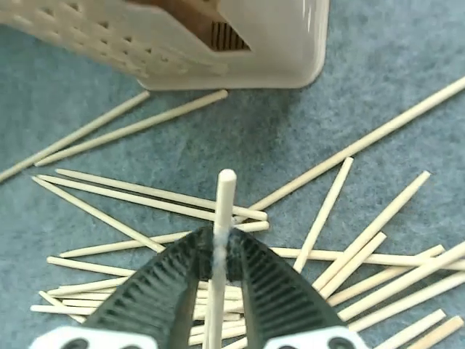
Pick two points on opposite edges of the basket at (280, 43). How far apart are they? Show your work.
Actual size ≈ 15.5 cm
Edges: (57, 45), (325, 45)
Size in pixels = 325 − 57 = 268 px
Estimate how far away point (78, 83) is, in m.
0.285
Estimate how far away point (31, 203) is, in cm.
30.3
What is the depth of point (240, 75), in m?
0.211
